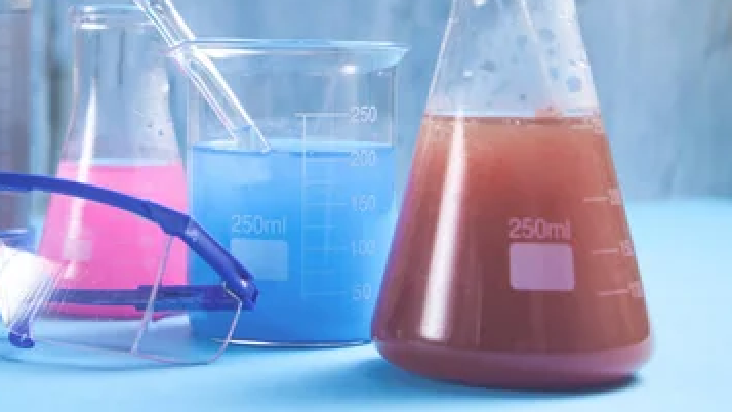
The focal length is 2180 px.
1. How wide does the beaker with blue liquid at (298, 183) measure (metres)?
0.063 m
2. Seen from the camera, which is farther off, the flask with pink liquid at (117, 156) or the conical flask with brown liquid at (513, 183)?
the flask with pink liquid
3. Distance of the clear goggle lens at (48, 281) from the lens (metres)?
0.698 m
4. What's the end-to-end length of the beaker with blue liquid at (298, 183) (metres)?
0.094 m
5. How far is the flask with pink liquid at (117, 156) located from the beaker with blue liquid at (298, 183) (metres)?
0.080 m
